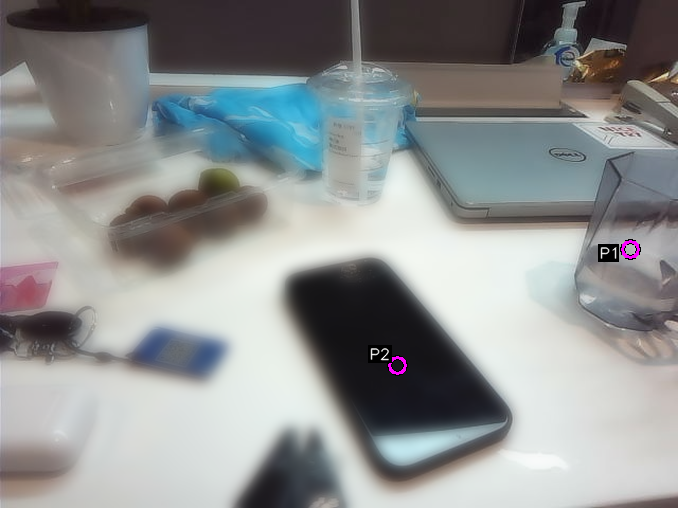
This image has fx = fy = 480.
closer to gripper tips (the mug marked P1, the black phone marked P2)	the black phone
